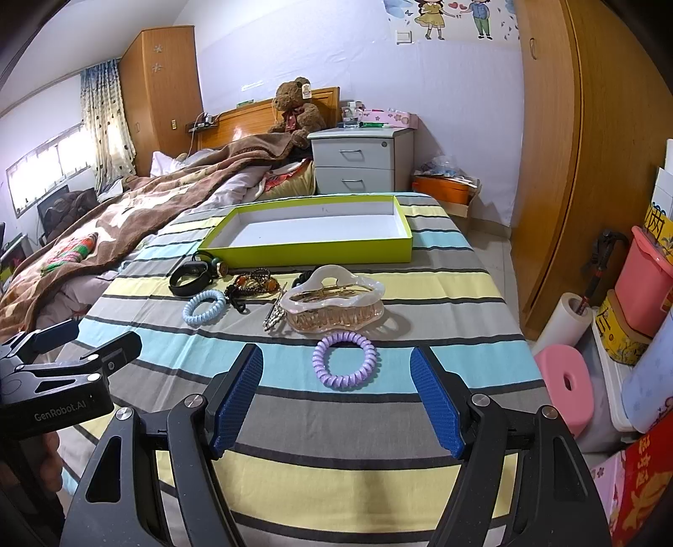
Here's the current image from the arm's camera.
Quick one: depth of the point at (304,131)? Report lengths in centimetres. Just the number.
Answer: 110.2
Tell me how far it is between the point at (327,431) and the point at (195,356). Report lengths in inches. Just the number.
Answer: 5.5
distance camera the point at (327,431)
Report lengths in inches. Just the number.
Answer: 6.1
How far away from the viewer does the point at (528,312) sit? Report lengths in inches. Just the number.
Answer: 27.5
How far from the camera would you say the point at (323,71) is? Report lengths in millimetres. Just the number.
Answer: 1220
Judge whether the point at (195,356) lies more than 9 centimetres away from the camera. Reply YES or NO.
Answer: YES
